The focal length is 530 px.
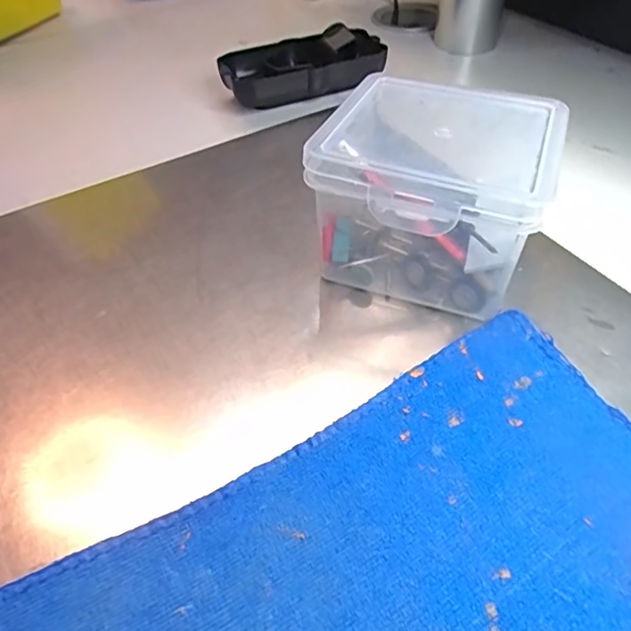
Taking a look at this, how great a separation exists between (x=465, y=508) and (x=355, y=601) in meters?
0.045

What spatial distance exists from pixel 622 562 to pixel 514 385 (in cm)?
6.5

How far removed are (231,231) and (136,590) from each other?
0.542 ft

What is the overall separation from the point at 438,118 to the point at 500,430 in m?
0.126

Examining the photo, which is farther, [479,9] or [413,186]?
[479,9]

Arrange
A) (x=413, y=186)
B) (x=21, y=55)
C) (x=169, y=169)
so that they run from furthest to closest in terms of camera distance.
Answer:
(x=21, y=55)
(x=169, y=169)
(x=413, y=186)

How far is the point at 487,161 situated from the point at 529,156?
0.017 m

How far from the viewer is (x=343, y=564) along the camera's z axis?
0.158 metres

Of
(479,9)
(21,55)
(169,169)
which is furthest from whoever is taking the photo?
(21,55)

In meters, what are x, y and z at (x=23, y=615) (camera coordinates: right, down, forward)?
(-0.083, 0.085, 0.151)

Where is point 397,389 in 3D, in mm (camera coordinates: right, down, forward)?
(30, 27, 197)

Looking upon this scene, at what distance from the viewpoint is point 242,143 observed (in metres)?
0.335

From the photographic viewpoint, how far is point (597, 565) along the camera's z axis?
0.156 metres

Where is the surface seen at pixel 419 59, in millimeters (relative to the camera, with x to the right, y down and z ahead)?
(79, -194, 406)

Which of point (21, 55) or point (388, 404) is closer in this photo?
point (388, 404)

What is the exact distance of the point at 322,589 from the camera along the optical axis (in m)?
0.153

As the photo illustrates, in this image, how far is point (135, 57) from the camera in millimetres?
479

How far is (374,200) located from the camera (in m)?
0.192

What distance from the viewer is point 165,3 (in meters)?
0.510

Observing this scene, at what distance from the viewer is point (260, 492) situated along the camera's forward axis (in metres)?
0.173

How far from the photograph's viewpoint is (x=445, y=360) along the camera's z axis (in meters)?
0.206

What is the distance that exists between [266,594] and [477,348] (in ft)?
0.386

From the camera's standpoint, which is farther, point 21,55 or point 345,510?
point 21,55
